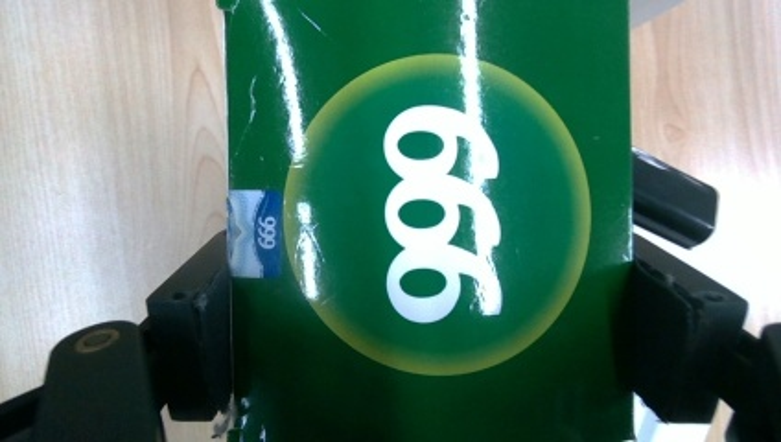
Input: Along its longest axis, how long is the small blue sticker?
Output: 1.6 cm.
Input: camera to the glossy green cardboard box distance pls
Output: 7.4 cm.
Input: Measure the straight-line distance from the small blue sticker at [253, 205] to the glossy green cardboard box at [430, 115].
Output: 3.7 cm.
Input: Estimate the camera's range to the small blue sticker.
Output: 7.5 cm.
